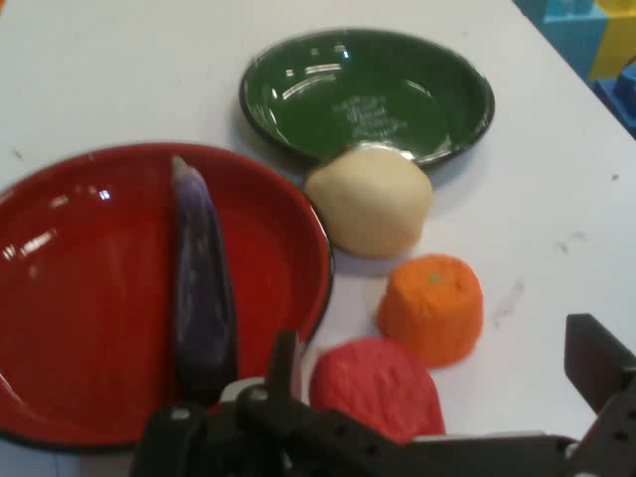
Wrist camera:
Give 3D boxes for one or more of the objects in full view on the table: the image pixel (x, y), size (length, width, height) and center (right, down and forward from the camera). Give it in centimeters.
- beige toy potato: [372, 202], [8.0, 5.9, 6.3], [3.5, -1.9, 42.2] cm

